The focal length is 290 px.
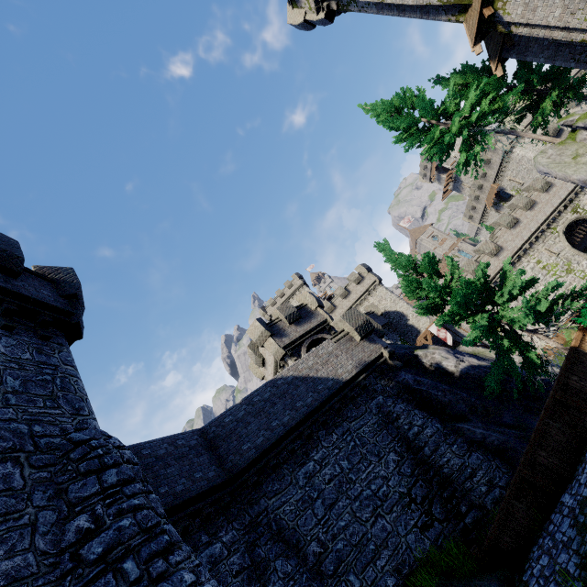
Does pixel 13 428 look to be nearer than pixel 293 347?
Yes

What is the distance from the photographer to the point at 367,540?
36.9 feet

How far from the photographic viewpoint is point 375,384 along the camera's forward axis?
16.0 meters

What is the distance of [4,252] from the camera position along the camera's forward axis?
9219mm

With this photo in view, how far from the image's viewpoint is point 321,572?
34.6 ft

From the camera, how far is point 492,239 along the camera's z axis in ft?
114

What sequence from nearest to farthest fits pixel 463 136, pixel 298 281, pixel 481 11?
pixel 481 11
pixel 463 136
pixel 298 281

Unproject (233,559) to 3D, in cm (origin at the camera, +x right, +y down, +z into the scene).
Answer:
(-202, 895, 986)

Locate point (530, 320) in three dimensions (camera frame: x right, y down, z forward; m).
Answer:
(9.07, 1.03, 11.23)

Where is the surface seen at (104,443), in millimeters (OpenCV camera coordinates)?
(-4709, 3728, 7297)

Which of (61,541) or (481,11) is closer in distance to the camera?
(61,541)

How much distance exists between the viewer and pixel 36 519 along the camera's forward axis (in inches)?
205

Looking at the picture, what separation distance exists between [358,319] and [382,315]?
22.8 m

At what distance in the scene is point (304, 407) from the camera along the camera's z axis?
1429cm

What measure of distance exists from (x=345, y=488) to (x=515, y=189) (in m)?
59.4

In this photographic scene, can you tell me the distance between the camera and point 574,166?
1353 centimetres

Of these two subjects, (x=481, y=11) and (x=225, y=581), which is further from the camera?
(x=481, y=11)

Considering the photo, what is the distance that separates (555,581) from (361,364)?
9.98m

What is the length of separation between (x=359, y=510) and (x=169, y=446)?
26.5 feet

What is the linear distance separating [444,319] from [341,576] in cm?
1079

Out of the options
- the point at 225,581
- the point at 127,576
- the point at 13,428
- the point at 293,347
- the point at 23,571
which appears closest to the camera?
the point at 23,571

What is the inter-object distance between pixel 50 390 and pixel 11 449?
2.12m

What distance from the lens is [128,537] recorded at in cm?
561
